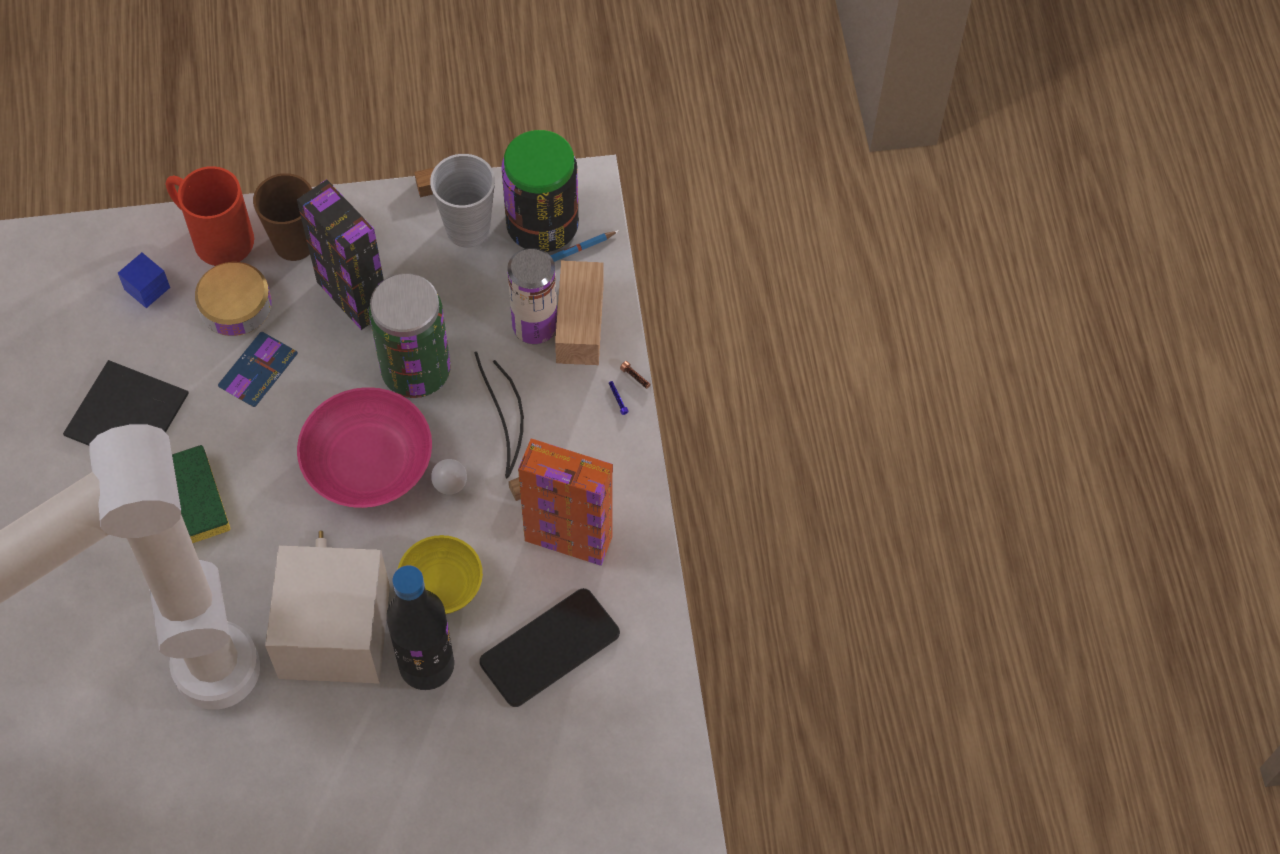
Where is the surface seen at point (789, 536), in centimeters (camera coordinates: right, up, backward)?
(24.1, -17.6, -334.4)

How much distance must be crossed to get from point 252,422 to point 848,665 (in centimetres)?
122.1

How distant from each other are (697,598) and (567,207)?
103.9 cm

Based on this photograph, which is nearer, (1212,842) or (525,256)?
(525,256)

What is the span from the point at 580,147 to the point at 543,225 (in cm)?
129.0

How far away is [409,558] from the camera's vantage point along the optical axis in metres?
2.272

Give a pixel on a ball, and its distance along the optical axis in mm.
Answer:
(449, 476), 2302 mm

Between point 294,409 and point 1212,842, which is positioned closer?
point 294,409

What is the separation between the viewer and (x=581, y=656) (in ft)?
7.342

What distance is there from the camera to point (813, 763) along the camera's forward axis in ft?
10.401

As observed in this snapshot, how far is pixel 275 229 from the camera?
2.397m

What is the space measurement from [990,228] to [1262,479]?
63.3 centimetres

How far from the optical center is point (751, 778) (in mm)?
3158

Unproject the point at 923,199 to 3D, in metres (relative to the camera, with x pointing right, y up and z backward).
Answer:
(0.497, 0.399, -3.645)

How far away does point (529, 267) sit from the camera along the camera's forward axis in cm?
231.5

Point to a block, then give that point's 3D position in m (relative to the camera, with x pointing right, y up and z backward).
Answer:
[579, 313], at (-0.070, 0.130, -2.388)

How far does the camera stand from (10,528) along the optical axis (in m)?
1.804

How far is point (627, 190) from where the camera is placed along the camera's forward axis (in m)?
3.646

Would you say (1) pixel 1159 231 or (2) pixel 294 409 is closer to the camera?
(2) pixel 294 409
